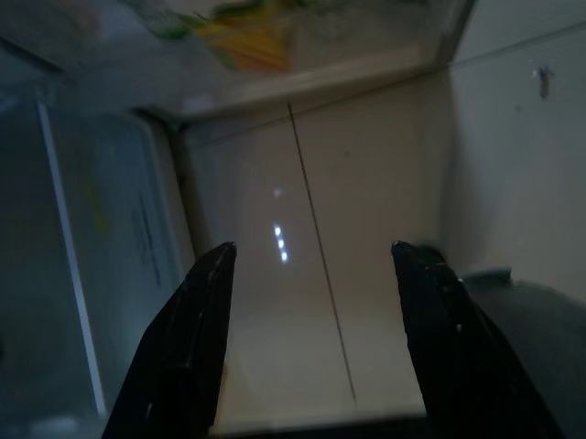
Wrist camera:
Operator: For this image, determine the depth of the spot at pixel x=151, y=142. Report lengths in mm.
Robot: About 664 mm.
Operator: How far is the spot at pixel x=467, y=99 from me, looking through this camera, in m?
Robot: About 0.630 m.
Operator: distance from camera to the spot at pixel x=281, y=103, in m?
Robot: About 0.719 m.
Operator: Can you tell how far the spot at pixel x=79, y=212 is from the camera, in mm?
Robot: About 473 mm.
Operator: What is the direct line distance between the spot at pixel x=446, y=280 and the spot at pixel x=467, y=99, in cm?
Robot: About 64.1 cm.
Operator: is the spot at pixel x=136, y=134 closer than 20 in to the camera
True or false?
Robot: False.
